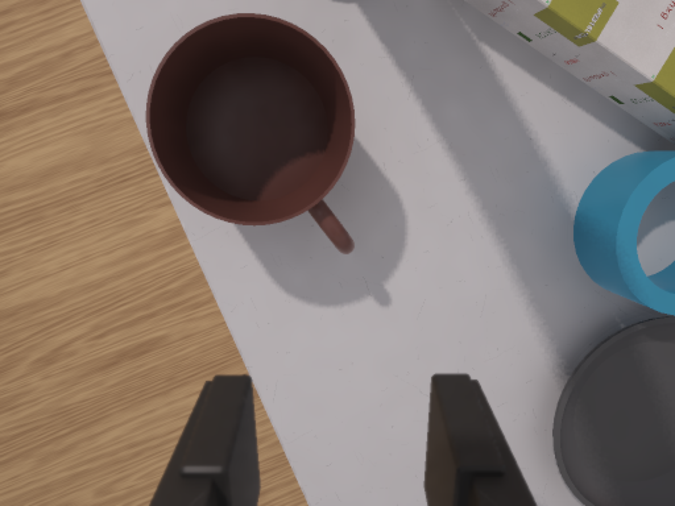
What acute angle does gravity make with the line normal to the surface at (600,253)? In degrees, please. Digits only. 90
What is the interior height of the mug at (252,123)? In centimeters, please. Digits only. 9
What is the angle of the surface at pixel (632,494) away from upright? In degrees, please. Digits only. 62
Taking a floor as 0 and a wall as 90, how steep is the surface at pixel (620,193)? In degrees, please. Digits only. 90
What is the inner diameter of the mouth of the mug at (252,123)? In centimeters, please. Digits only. 9
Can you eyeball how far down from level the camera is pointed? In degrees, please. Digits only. 78
